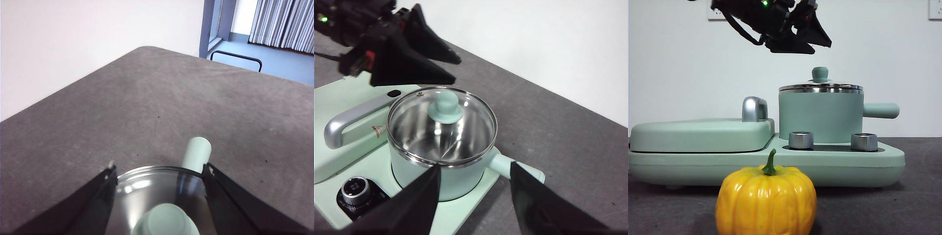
**Looking at the gripper, is the lid at (142,188) off to its left or its right?
[A] right [B] left**
B

**how far away is the lid at (142,188) from the camera in this shot
[A] 236 millimetres [B] 450 millimetres [C] 123 millimetres**
A

